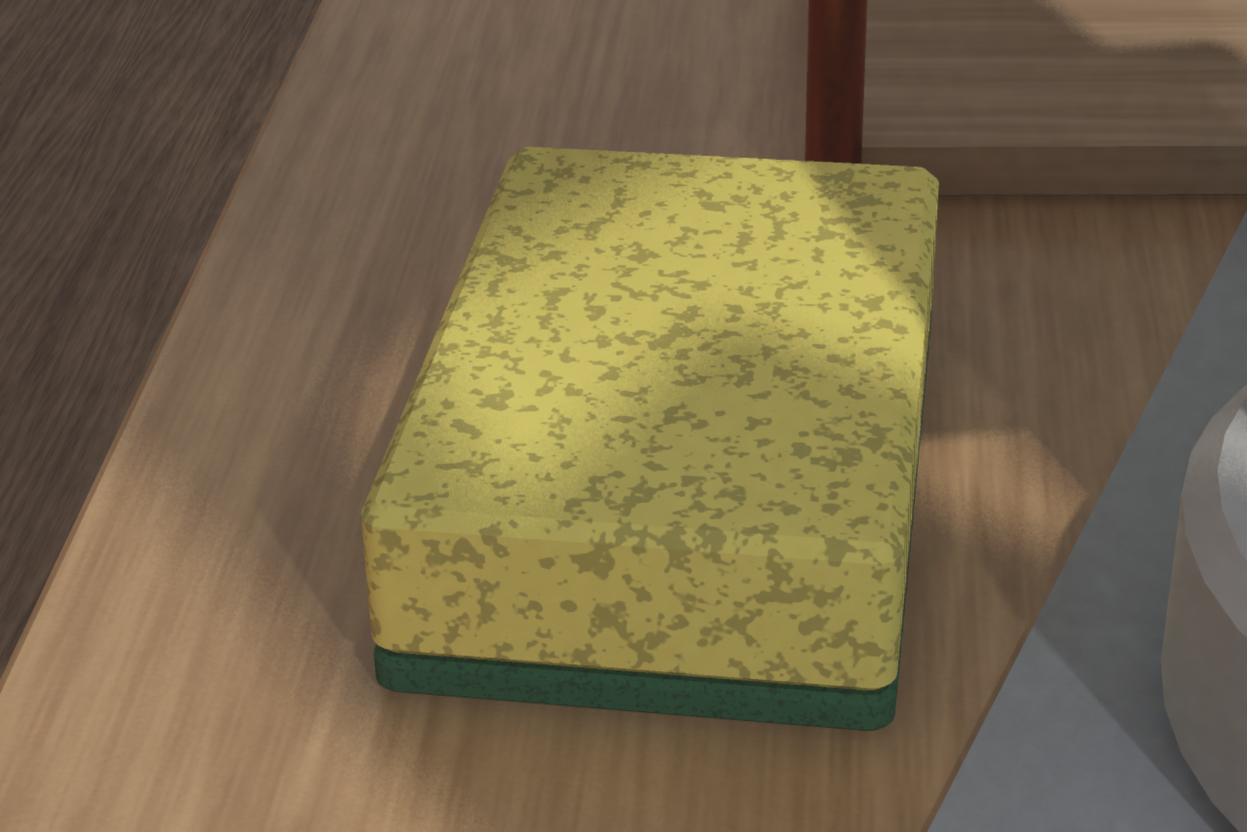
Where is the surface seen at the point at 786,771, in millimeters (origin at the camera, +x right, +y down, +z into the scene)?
(21, 46, 320)

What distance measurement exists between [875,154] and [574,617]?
0.154m

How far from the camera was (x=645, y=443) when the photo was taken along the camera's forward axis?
0.331m

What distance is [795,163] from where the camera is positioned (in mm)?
400

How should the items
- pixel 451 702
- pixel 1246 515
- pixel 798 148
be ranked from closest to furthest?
pixel 1246 515 < pixel 451 702 < pixel 798 148

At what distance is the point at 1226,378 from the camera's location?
39.6 cm

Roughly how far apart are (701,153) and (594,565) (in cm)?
16.8

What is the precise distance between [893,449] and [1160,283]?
115 millimetres

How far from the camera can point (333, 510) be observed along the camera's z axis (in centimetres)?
37.1

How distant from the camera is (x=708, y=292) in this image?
0.365 metres

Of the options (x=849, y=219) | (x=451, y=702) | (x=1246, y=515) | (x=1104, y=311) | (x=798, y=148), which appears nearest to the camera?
(x=1246, y=515)

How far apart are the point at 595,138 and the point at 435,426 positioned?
5.97 inches

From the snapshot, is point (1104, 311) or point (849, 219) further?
point (1104, 311)

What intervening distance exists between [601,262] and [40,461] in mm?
1367

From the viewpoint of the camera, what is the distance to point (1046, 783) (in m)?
0.315

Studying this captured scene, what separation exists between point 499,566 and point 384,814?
0.114 ft

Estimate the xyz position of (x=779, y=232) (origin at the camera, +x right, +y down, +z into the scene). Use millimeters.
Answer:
(24, -28, 380)

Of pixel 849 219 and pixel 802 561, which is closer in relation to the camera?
pixel 802 561

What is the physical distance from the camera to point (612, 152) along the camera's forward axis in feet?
1.325

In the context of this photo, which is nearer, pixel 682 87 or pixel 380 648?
pixel 380 648

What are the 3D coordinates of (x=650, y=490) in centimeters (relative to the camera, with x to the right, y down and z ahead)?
(0.3, 1.0, 32.2)

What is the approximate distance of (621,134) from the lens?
47.7cm

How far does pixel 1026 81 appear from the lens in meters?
0.469
